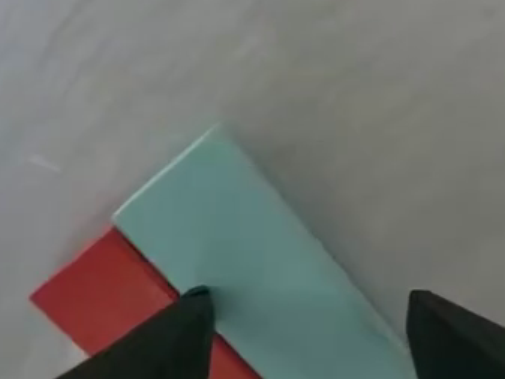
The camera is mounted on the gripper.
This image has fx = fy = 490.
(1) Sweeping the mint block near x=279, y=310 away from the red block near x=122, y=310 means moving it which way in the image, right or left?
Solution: right
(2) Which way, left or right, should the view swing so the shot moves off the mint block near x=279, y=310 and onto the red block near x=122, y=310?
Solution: left
